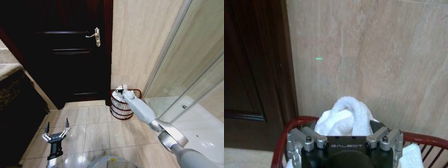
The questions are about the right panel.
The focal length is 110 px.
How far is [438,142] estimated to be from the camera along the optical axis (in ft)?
0.898
